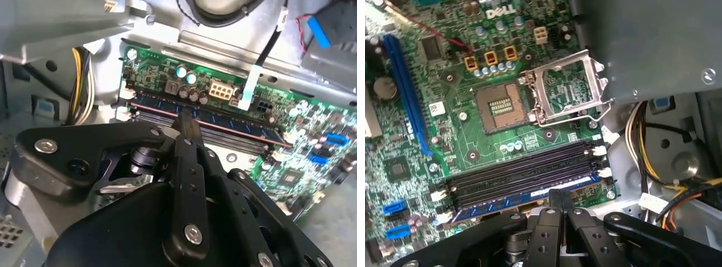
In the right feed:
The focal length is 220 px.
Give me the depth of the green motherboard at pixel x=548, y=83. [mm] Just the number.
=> 207
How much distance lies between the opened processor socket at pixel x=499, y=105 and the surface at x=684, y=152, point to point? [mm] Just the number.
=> 196
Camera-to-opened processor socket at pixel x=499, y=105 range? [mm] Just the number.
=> 206
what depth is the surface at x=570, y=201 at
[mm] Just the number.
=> 140
